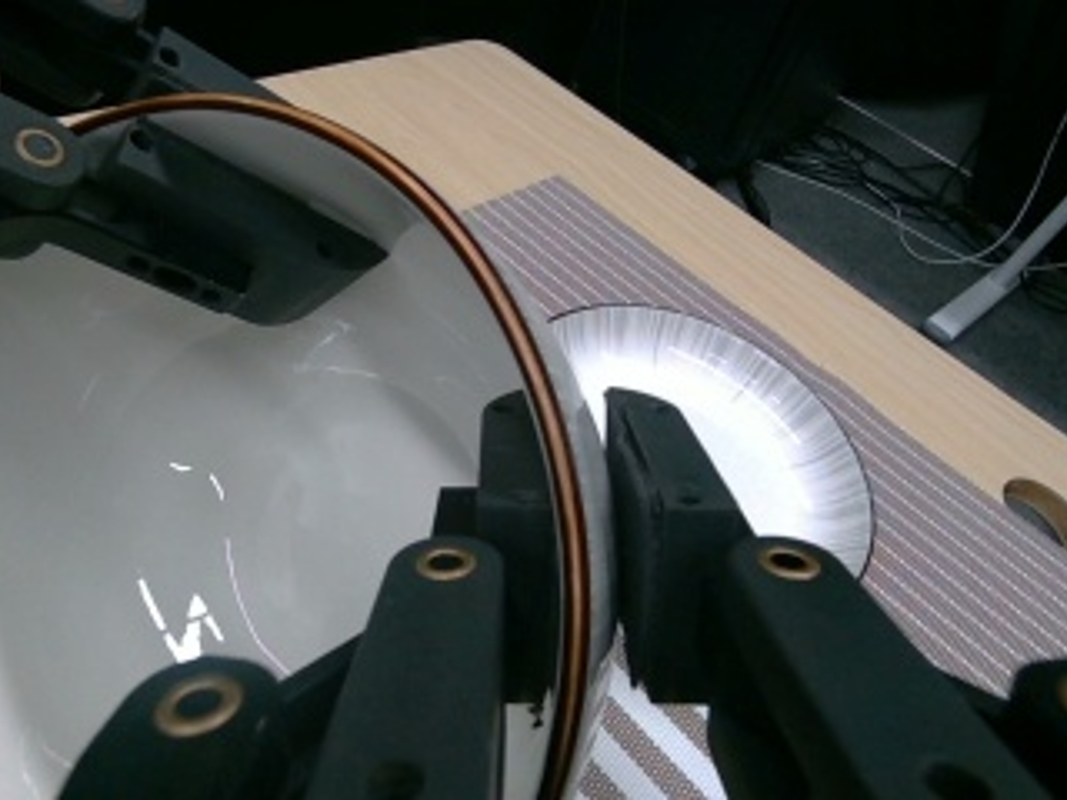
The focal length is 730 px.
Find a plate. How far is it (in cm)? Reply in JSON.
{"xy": [638, 348], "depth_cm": 38.7}
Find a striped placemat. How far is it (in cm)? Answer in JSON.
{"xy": [998, 605], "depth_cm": 35.1}
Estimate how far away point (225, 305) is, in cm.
10.9
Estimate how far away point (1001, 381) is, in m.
1.582
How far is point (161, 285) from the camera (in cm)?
10.1
